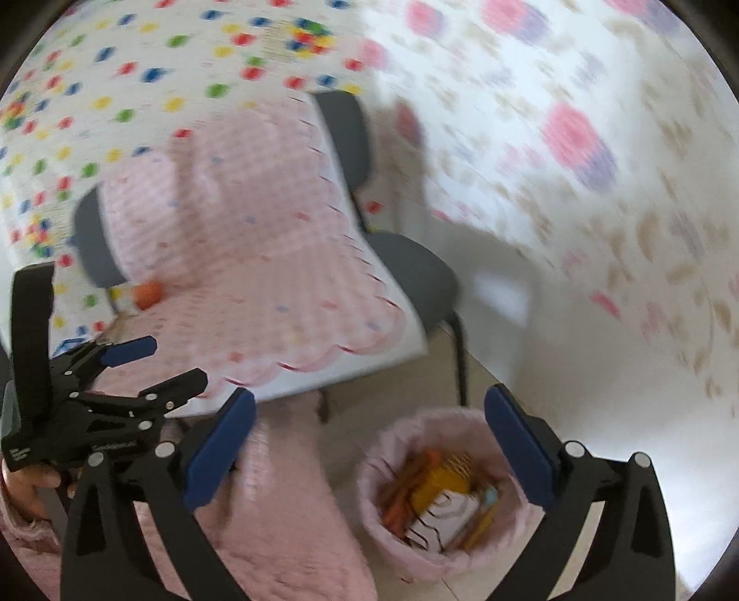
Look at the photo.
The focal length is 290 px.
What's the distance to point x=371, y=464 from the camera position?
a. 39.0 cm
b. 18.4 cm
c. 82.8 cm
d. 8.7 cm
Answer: a. 39.0 cm
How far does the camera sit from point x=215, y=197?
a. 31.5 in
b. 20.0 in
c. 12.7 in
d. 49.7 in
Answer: b. 20.0 in
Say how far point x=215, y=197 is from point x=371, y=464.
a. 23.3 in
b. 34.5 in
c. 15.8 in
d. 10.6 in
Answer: a. 23.3 in
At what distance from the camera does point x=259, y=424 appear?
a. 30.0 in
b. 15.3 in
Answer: b. 15.3 in
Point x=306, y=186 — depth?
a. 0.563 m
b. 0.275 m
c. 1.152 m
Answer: a. 0.563 m
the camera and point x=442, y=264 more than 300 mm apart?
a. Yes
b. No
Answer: a. Yes
